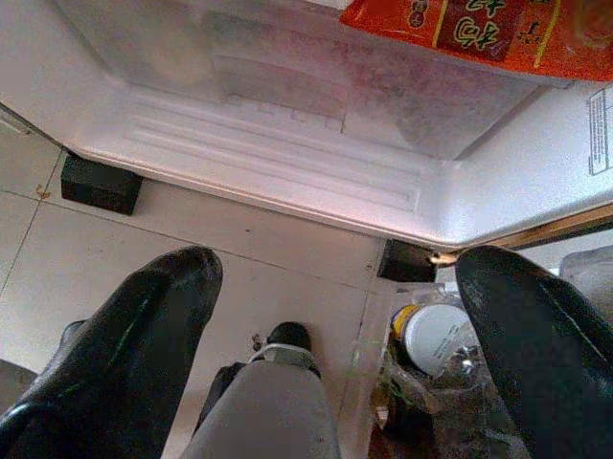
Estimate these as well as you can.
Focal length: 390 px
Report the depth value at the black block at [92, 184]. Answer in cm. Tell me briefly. The camera is separated from the black block at [92, 184] by 59.8 centimetres.
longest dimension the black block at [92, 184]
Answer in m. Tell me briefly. At full length, the black block at [92, 184] measures close to 0.117 metres.
